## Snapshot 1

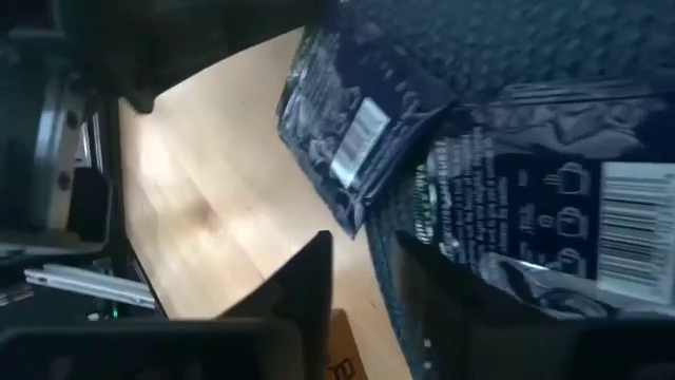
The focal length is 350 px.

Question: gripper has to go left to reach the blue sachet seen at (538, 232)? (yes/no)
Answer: No

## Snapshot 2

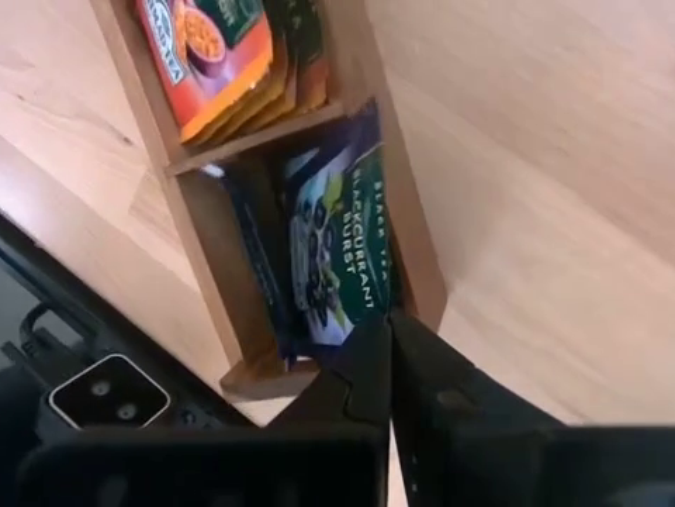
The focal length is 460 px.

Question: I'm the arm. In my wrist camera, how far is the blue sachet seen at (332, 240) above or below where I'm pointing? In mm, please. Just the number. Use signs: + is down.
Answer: -11

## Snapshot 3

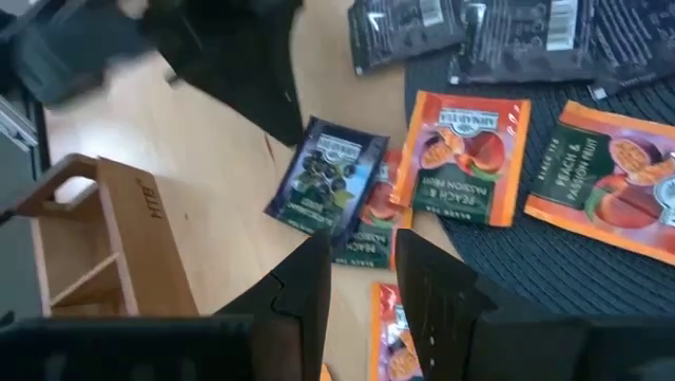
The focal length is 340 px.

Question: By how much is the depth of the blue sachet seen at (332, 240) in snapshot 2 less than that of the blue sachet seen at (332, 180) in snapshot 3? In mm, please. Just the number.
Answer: 84

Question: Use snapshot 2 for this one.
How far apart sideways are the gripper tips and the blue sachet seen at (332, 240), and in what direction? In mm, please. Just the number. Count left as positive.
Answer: +17

